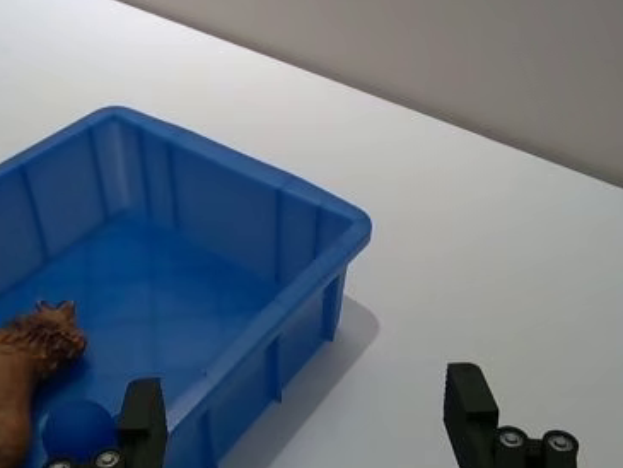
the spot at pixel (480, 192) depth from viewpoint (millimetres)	456
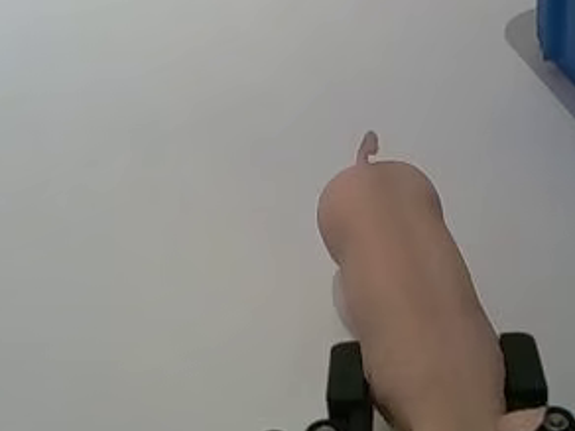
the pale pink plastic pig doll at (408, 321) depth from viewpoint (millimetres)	159
